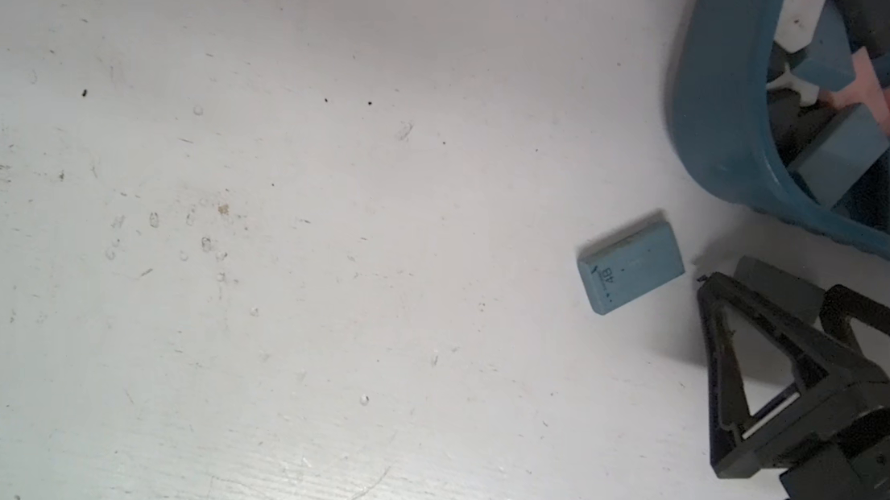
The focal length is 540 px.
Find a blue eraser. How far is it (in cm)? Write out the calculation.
Position in the image: (639, 262)
Edges: (585, 289), (676, 244)
Span in pixels = sqrt((676 - 585)**2 + (289 - 244)**2) = 102 px
Real span ~ 4.7 cm
Depth = focal length * real span / span in pixels = 540 * 4.7 / 102 = 24.9 cm
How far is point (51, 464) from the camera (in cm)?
22.3
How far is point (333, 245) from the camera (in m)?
0.232
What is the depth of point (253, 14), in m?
0.218
